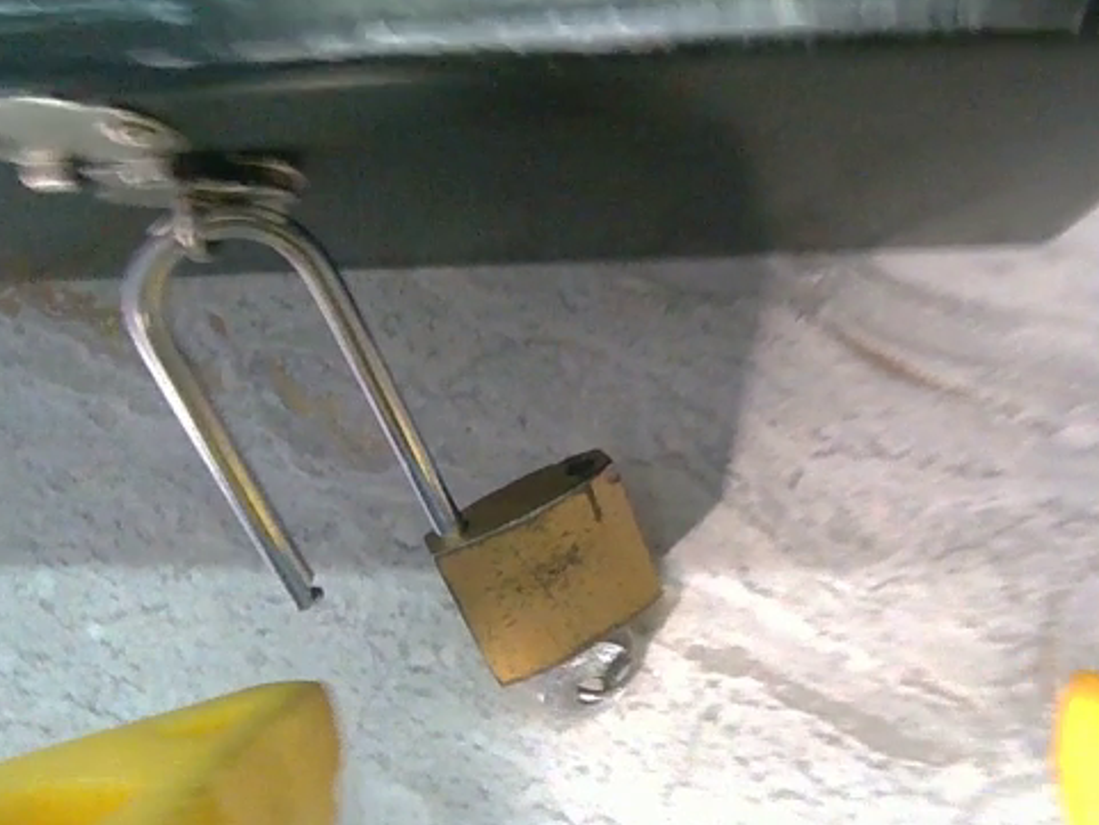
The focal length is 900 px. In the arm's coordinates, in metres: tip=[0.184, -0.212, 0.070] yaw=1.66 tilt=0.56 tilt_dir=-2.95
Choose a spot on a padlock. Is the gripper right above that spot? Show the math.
Padlock: at (544, 565)
Spot straight below the gripper: (713, 639)
Error right in the picture ≈ -0.023 m
Error up in the picture ≈ 0.014 m
Picture right, in the arm's axes = (cos(yaw), sin(yaw)) = (cos(1.66), sin(1.66)) = (-0.089, 0.996)
Picture up, in the arm's axes = (-sin(yaw), cos(yaw)) = (-0.996, -0.089)
Move = error right * picture right + error up * picture up = -0.023 * (-0.089, 0.996) + 0.014 * (-0.996, -0.089) = (-0.012, -0.024) m
Target = tip + move = (0.184, -0.212) + (-0.012, -0.024) = (0.172, -0.236) m
Length of the move = sqrt((-0.012)^2 + (-0.024)^2) = 0.027 m
Lined up (within 0.02 m)? 0.027 >= 0.02, so no
